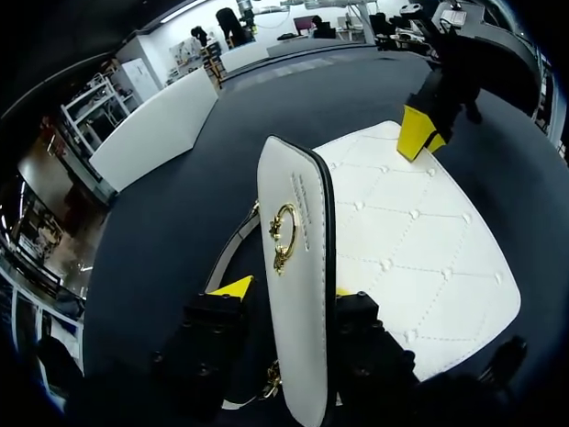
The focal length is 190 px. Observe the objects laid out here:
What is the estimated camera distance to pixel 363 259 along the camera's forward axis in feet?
0.367

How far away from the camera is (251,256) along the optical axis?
0.188m

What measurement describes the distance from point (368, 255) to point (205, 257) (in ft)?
0.559

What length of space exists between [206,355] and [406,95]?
18.99 inches

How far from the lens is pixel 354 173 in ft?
0.494

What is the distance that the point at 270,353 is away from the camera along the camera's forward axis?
118 mm

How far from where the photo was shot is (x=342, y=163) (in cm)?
16.0

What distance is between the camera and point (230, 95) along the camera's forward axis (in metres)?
0.590

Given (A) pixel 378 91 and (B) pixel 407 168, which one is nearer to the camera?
(B) pixel 407 168

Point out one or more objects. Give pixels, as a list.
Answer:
- gold clasp (283, 234)

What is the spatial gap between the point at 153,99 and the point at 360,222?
0.423 m

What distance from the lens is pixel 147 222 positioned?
28.1cm

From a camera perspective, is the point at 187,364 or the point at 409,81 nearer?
the point at 187,364

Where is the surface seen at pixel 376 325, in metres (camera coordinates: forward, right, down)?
(0.072, 0.043, 0.052)

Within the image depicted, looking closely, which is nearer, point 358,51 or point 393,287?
point 393,287

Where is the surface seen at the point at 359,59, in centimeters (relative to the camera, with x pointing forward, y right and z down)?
(53.8, 29.6, -59.9)

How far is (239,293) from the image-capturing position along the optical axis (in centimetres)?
9.8

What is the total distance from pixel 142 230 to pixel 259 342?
27.9 centimetres
